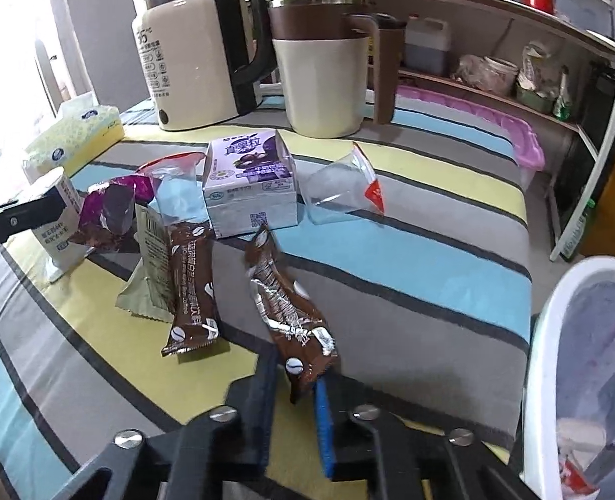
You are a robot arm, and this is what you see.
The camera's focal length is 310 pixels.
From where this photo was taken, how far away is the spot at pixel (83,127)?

I'd say 28.2cm.

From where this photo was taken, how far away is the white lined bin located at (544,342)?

I'd say 11.4cm.

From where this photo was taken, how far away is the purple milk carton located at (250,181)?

I'd say 16.0cm.

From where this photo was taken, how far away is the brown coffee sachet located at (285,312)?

I'd say 12.5cm.

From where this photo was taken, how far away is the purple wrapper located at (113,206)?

I'd say 15.8cm.

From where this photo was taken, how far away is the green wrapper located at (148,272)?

I'd say 14.0cm.

